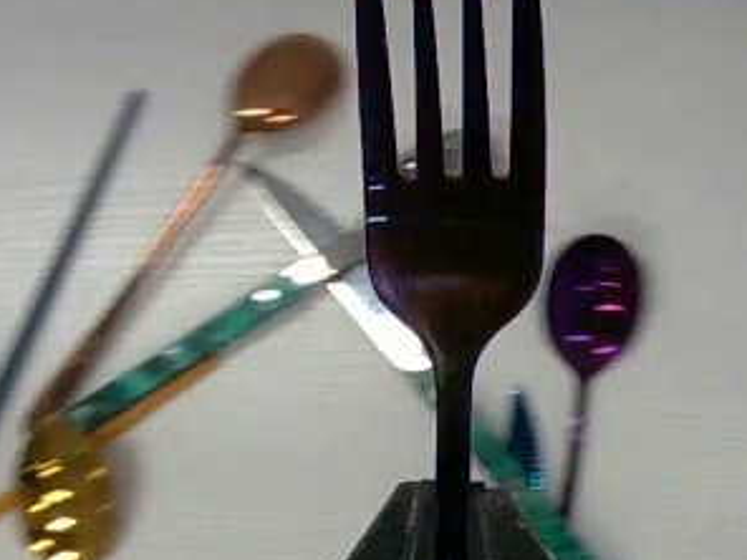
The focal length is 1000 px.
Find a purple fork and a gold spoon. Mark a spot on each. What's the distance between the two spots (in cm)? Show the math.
Purple fork: pixel (455, 243), depth ≈ 13.0 cm
Gold spoon: pixel (69, 510), depth ≈ 38.4 cm
Difference in the image plane ≈ 16.5 cm
Depth difference = 38.4 - 13.0 = 25.4 cm
Distance = sqrt(difference in the image plane^2 + depth difference^2) = sqrt(16.5^2 + 25.4^2) = 30.3 cm
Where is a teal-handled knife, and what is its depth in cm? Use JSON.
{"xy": [294, 213], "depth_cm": 41.2}
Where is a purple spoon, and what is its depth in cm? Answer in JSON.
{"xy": [596, 271], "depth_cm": 37.5}
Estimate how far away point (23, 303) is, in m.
0.42
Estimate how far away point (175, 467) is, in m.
0.41
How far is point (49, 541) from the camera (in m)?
0.39
